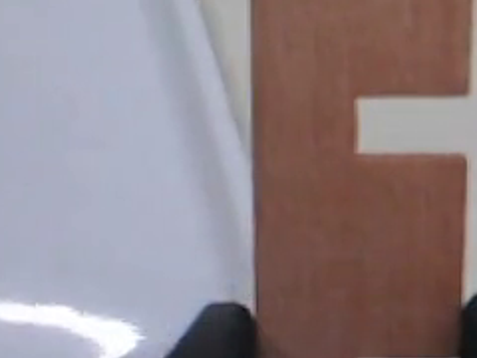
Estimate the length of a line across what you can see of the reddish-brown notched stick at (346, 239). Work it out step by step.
Physical size: about 2.5 cm
Edge pixels: (255, 239), (466, 239)
Apparent size = 466 - 255 = 211 px
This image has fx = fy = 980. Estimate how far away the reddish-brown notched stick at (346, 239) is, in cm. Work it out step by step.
Depth = focal length * physical size / apparent size = 980 * 2.5 / 211 = 11.6 cm
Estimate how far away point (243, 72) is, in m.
0.30
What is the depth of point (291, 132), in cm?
11.4
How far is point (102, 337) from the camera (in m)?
0.27
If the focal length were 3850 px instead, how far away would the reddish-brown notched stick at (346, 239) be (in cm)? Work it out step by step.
Depth = focal length * physical size / apparent size = 3850 * 2.5 / 211 = 45.6 cm
